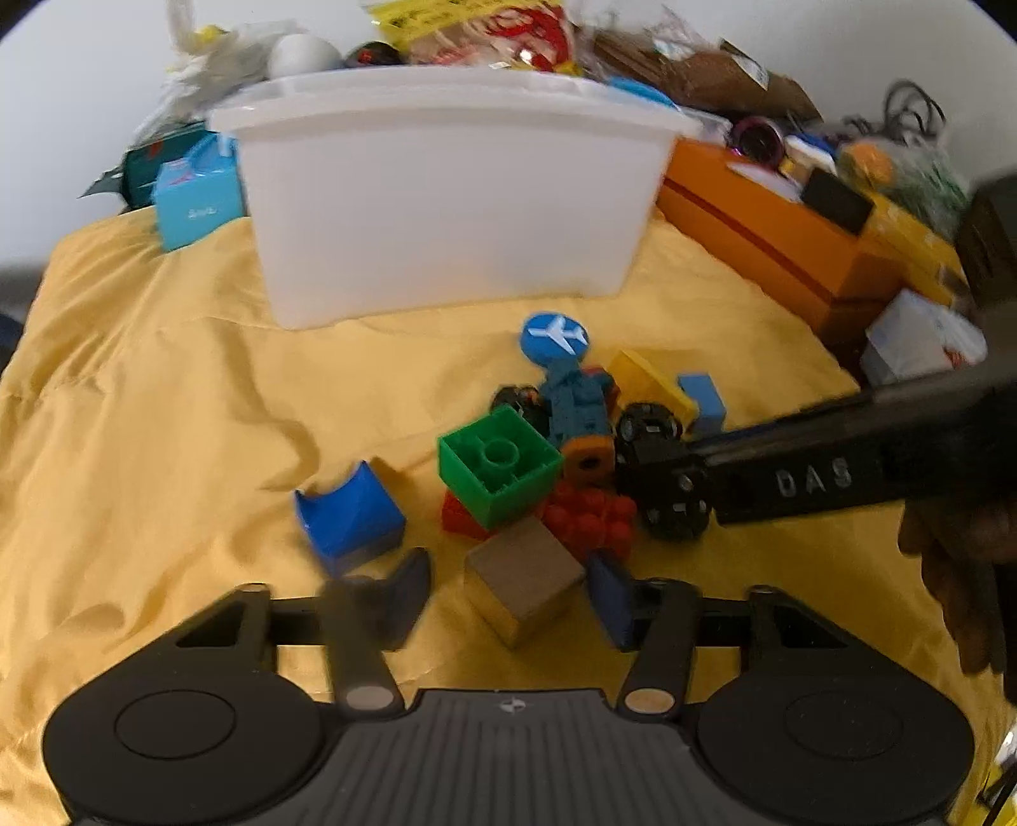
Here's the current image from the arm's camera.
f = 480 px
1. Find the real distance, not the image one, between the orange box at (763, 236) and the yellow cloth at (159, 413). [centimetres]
46.4 centimetres
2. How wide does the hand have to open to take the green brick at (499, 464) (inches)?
1.4 inches
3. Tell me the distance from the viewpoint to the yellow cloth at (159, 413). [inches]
7.5 inches
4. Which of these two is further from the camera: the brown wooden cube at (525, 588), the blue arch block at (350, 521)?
the blue arch block
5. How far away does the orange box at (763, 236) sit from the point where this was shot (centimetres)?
34.5 centimetres
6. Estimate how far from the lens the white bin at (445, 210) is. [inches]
9.0 inches
